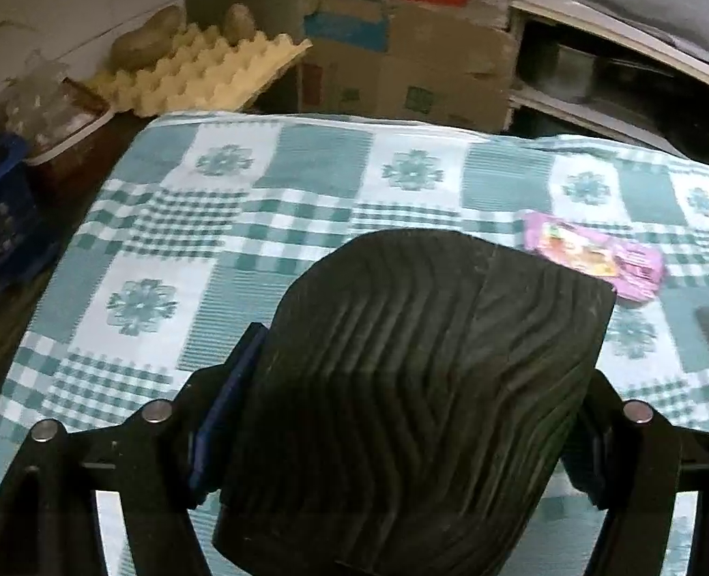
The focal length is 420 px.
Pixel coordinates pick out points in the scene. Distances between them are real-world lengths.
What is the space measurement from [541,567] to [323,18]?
2.432ft

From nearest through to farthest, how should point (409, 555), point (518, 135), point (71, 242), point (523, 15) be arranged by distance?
point (409, 555) → point (71, 242) → point (523, 15) → point (518, 135)

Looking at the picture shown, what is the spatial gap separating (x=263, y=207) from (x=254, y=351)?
214 mm

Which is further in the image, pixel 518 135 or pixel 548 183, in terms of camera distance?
pixel 518 135

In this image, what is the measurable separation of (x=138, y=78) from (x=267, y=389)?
2.010 feet

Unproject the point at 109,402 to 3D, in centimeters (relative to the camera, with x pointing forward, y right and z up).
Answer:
(20.2, -13.7, -6.9)

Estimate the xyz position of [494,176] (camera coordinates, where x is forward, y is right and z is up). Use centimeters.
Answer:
(32.7, 11.6, 9.1)

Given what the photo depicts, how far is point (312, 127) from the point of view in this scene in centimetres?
34.4

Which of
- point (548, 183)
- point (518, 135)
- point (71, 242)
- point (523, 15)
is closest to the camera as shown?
point (71, 242)

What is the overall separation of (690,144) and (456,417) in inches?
35.61

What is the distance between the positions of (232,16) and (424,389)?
678 millimetres

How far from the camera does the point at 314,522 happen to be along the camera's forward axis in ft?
0.226

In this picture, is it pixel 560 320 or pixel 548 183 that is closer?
pixel 560 320

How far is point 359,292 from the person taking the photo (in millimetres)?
85

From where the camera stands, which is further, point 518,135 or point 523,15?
point 518,135

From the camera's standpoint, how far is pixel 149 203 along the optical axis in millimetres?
295

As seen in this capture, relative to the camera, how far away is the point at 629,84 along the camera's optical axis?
771mm

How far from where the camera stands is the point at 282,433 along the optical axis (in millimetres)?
78

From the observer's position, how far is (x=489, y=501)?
0.219 ft

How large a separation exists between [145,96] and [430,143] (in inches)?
16.06

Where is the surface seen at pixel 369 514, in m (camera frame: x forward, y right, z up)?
(0.068, 0.002, -0.041)

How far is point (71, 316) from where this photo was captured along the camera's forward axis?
0.232 metres

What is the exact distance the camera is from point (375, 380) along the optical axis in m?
0.076
